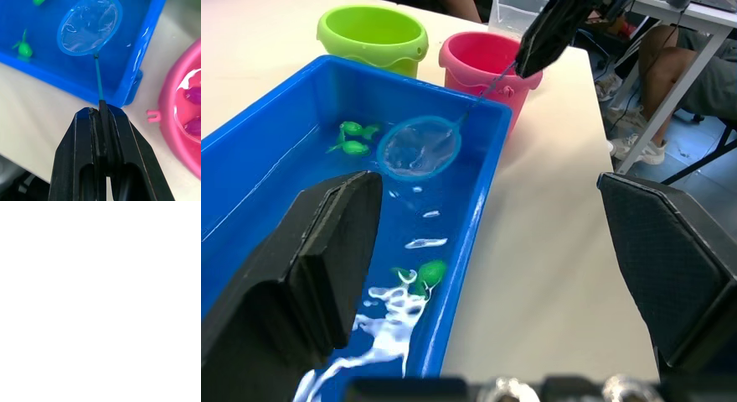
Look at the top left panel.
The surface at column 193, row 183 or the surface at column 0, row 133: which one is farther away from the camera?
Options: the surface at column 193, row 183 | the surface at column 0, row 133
the surface at column 0, row 133

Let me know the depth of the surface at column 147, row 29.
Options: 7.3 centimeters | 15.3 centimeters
15.3 centimeters

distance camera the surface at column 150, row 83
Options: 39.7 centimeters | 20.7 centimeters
20.7 centimeters

